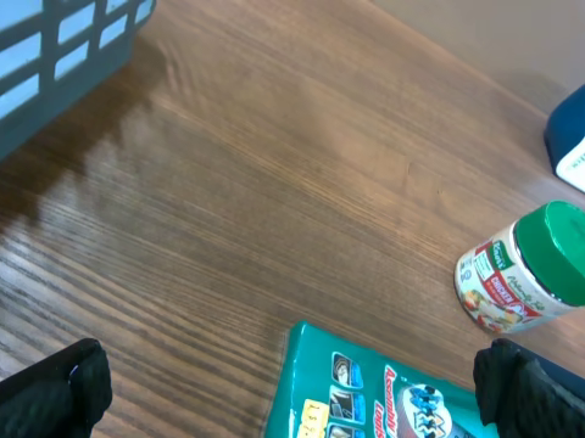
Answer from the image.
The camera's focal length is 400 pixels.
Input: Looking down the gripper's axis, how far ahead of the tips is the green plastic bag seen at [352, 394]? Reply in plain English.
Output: About 69 millimetres along the axis.
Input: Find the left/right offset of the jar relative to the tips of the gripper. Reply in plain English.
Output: Roughly 150 millimetres right for the jar.
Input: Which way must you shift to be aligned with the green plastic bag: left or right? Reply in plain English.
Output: It's right for the green plastic bag.
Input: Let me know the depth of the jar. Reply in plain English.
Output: 238 millimetres from the camera.
